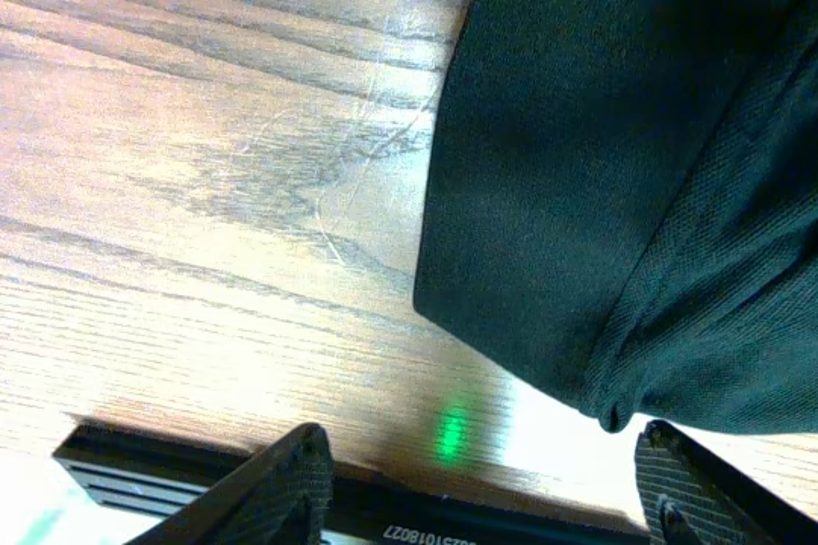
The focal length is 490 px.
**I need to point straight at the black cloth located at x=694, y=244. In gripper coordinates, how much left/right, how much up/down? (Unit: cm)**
5.1 cm right, then 2.7 cm up

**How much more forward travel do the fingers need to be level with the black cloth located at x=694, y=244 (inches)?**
~1.5 in

